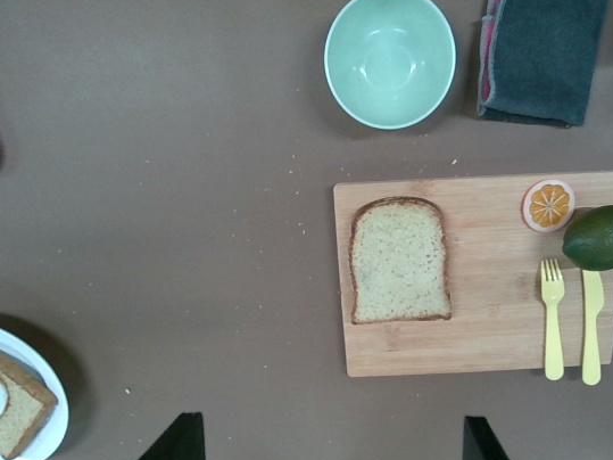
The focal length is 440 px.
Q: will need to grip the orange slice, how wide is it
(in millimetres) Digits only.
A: 57
